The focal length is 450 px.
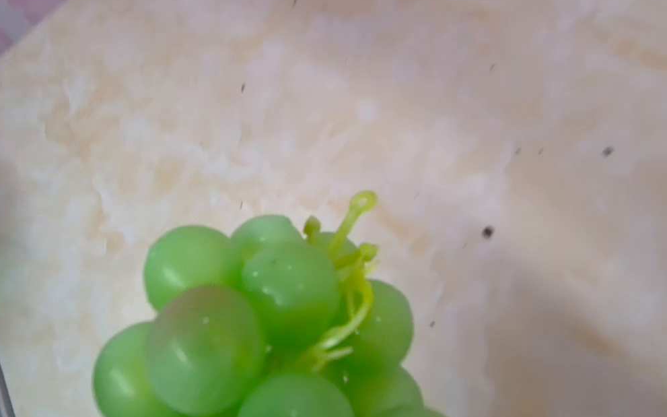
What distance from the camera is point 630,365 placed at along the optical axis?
17.0cm

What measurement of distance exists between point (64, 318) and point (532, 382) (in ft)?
0.818

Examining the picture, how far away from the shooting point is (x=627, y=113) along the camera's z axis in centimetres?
21.5

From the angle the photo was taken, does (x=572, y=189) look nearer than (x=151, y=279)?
No

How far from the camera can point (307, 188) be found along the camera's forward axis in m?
0.250

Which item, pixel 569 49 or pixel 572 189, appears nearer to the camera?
pixel 572 189

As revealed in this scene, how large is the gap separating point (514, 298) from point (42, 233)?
292 millimetres

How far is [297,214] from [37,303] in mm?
172

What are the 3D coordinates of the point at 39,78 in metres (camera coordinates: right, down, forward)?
(-0.254, -0.104, 0.388)

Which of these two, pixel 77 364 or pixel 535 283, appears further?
pixel 77 364

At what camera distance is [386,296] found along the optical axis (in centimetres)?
9.0

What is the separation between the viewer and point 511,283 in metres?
0.195

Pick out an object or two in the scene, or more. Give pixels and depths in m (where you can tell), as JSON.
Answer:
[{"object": "yellow-green stem", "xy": [353, 266], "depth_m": 0.091}, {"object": "table", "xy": [591, 98], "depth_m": 0.224}, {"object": "grapes", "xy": [262, 412]}]

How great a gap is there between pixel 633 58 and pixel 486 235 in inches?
4.45

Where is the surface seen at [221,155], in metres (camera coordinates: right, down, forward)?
(-0.070, -0.030, 0.281)

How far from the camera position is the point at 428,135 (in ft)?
0.795

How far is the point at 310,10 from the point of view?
318mm

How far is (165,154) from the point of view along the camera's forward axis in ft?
0.975
